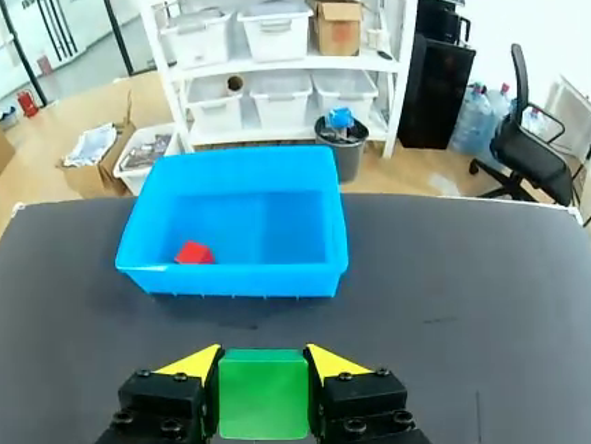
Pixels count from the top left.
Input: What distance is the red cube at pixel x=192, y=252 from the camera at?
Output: 29.5 centimetres
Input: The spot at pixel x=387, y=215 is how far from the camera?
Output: 36.4 centimetres
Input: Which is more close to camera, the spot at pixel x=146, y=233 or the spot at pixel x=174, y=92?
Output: the spot at pixel x=146, y=233
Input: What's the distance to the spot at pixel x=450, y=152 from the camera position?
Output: 158.7 centimetres
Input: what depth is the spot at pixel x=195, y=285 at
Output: 27.4 centimetres
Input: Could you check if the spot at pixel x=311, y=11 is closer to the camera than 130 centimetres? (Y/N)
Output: Y
